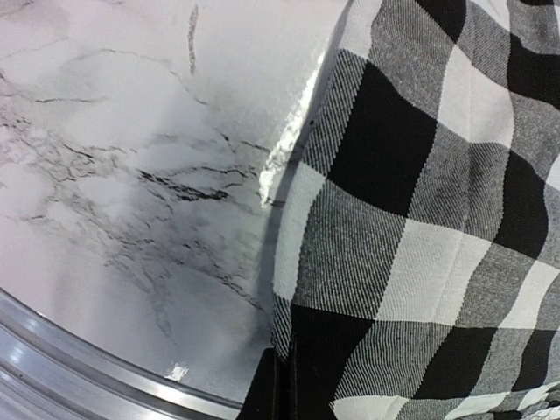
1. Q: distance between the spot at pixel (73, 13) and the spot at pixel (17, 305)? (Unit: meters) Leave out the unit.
0.122
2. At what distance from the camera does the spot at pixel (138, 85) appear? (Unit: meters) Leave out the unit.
0.091
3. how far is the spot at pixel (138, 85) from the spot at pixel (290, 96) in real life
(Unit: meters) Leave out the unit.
0.053
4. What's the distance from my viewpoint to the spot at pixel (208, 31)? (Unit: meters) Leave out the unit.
0.092
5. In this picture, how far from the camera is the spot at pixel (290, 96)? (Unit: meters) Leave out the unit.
0.098
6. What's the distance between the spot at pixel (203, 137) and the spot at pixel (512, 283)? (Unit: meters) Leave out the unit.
0.155
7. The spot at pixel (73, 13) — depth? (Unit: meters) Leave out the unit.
0.084
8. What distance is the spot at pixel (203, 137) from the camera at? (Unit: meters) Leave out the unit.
0.096
